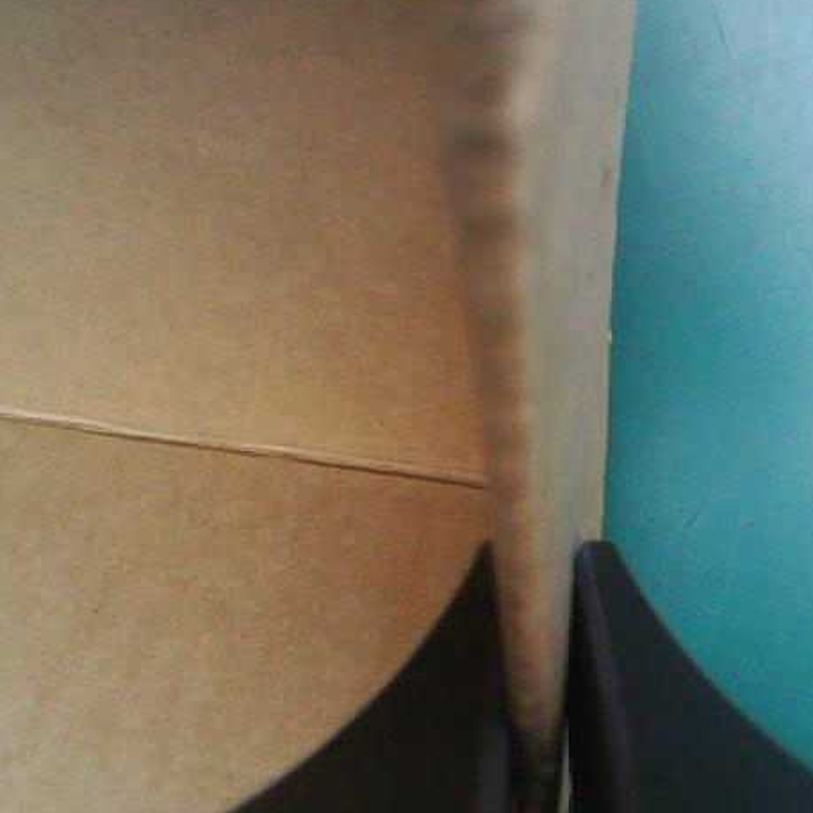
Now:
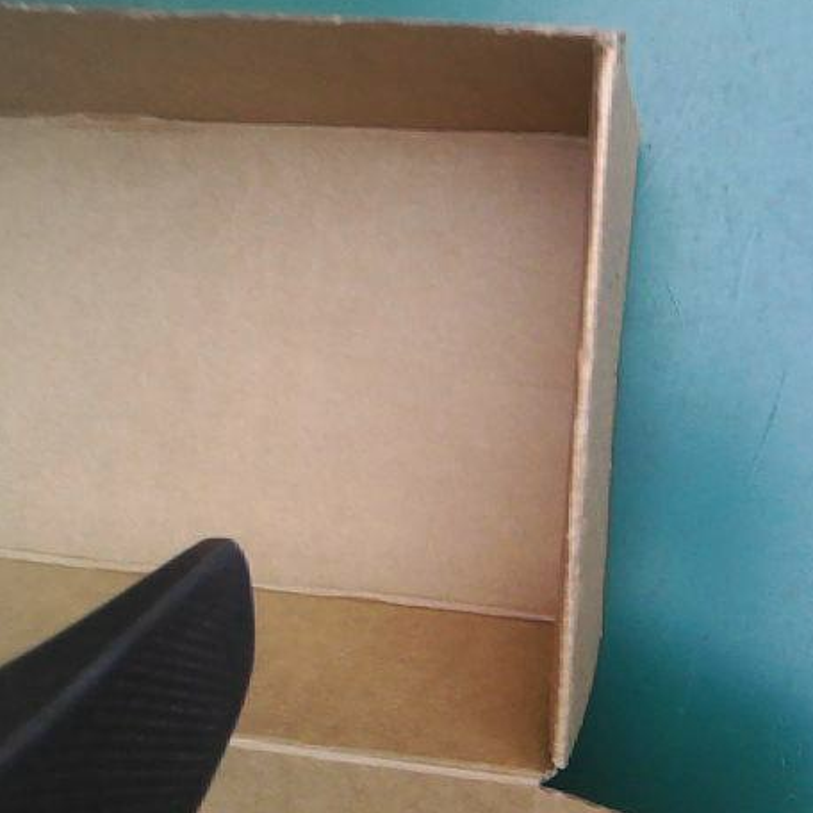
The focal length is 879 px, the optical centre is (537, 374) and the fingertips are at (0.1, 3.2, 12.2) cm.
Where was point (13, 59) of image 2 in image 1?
out of view
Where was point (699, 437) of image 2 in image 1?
[754, 251]
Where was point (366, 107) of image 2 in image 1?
out of view
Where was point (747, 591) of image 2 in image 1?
out of view
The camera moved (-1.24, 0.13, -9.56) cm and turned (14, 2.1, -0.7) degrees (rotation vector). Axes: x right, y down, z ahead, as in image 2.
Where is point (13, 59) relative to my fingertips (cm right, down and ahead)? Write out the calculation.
Same point in image 1: out of view, so can't triangulate
Depth ≈ 27.6 cm
Right of the camera ≈ -16.3 cm
Down from the camera ≈ -9.8 cm
Offset = (right, down, depth) − fingertips = (-16.3, -9.8, 27.6) − (0.1, 3.2, 12.2) = (-16.4, -13.0, 15.4) cm
Between the fingers? no
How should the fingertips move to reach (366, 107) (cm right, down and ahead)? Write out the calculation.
Same point in image 1: out of view, so can't triangulate
Depth ≈ 30.2 cm
Right of the camera = (x − centre x) × depth ÷ focal length = (366 − 537) × 30.2 ÷ 879 = -5.9 cm
Down from the camera = (y − centre y) × depth ÷ focal length = (107 − 374) × 30.2 ÷ 879 = -9.2 cm
Offset = (right, down, depth) − fingertips = (-5.9, -9.2, 30.2) − (0.1, 3.2, 12.2) = (-6.0, -12.4, 18.0) cm
Between the fingers? no
